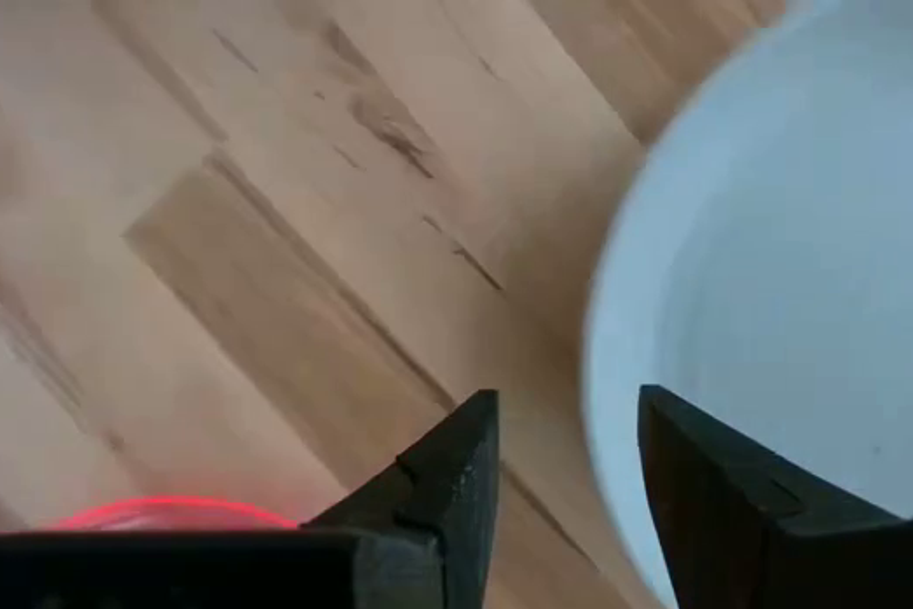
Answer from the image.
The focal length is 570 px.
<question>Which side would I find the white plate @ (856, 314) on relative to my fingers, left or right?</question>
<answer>right</answer>
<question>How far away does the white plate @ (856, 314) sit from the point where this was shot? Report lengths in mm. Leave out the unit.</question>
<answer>169</answer>
